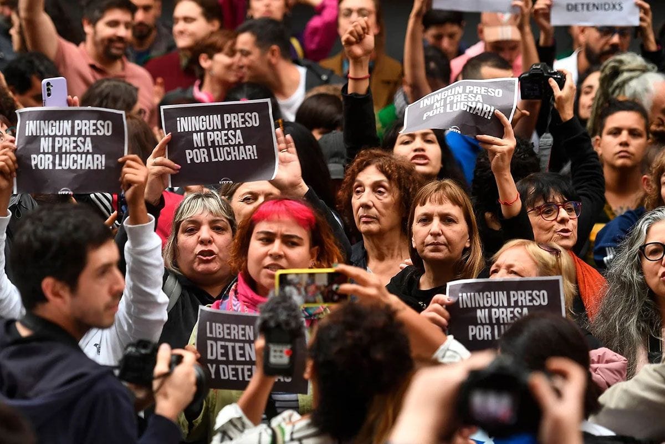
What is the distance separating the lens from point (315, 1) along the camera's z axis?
31.1 feet

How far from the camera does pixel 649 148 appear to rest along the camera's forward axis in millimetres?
6500

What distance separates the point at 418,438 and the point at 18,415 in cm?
94

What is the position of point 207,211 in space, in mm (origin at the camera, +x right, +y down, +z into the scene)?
(-555, -48, 5234)

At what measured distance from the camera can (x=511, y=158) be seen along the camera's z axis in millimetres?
5316

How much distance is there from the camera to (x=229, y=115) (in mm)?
5078

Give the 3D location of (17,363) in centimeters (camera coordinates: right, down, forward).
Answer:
(-88, 40, 330)

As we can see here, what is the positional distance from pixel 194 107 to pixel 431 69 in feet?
9.53

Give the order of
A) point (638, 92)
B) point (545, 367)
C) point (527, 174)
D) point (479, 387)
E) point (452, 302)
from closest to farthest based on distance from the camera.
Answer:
point (479, 387), point (545, 367), point (452, 302), point (527, 174), point (638, 92)

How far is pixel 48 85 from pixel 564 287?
2.36m

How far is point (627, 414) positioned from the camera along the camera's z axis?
4.02 meters

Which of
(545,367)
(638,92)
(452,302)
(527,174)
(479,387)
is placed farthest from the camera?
(638,92)

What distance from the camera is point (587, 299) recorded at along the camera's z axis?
5.20 meters

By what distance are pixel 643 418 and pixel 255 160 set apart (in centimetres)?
199

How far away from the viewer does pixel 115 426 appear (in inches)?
126

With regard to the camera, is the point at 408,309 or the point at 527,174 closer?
the point at 408,309

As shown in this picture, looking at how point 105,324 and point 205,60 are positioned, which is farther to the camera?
point 205,60

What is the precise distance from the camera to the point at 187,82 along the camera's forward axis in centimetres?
896

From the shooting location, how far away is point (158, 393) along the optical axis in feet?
11.2

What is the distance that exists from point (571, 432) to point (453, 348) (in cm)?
149

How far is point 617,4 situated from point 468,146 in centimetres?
166

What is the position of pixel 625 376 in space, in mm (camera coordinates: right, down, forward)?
(1124, 592, 4523)
